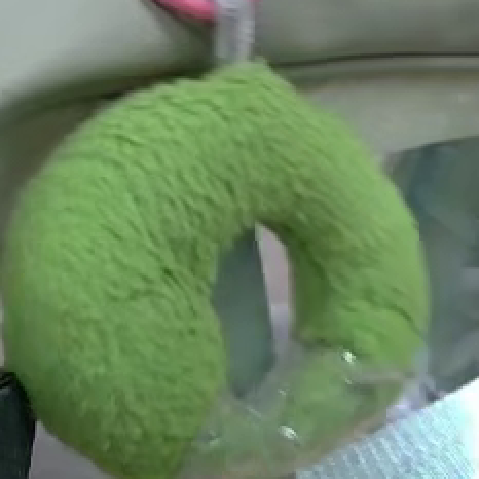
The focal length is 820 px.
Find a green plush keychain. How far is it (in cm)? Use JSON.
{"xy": [124, 227], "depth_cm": 9.2}
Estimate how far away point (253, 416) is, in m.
0.109
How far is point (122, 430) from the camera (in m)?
0.093
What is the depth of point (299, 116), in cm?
10.3
